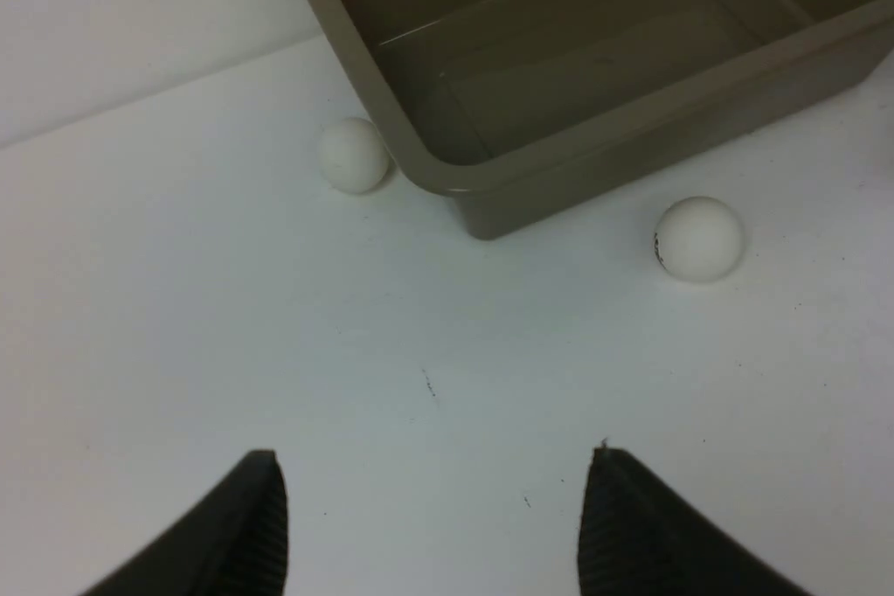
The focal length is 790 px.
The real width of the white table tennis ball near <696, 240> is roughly 4 centimetres.
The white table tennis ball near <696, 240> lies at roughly 38 centimetres from the camera.
